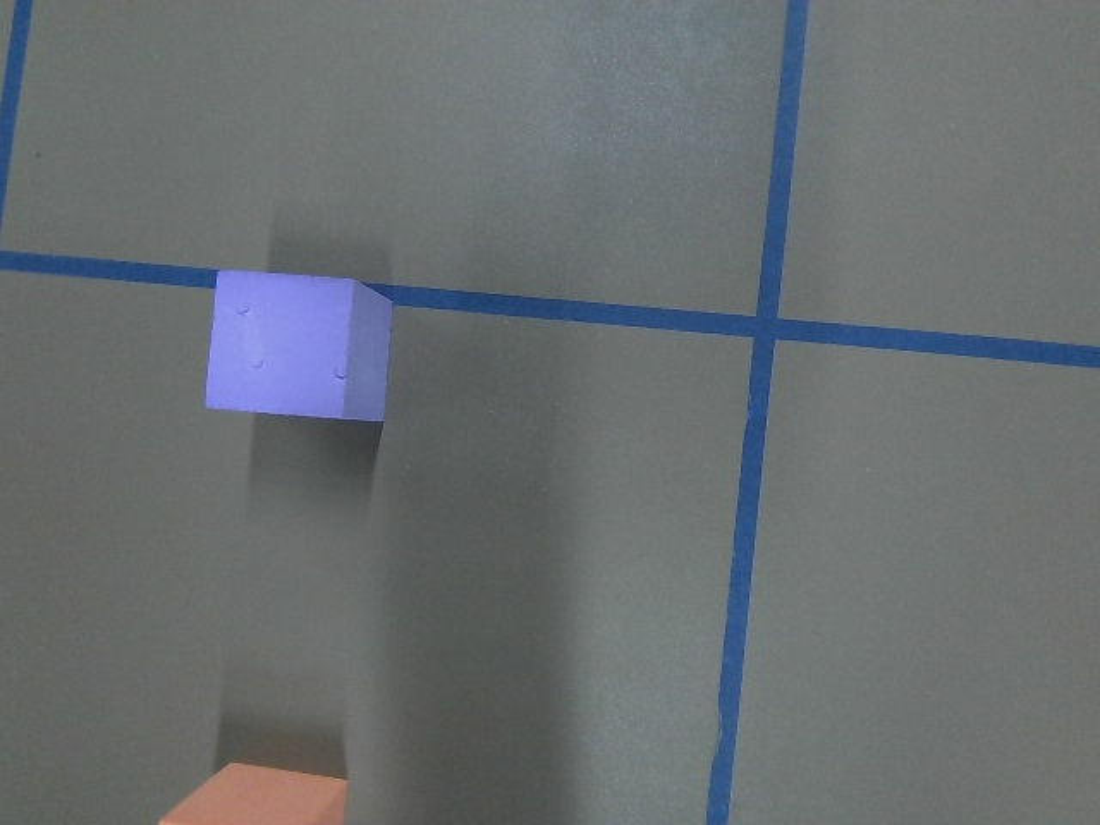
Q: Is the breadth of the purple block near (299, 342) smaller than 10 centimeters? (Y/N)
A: Y
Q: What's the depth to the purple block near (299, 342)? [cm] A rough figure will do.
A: Roughly 34 centimeters from the viewpoint.
